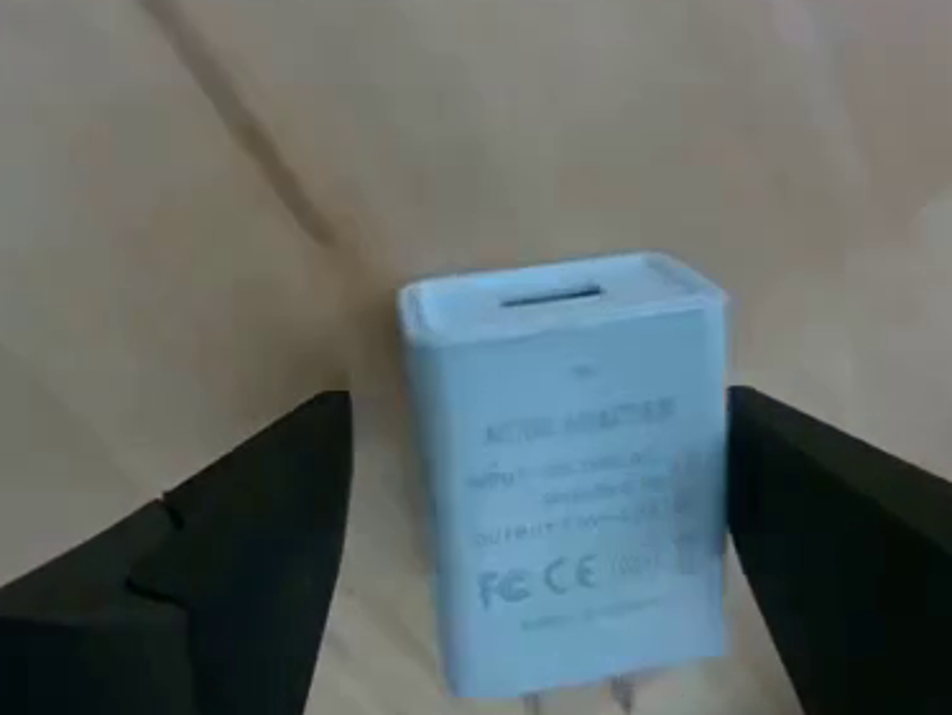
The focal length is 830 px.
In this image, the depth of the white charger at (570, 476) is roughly 8.8 cm.
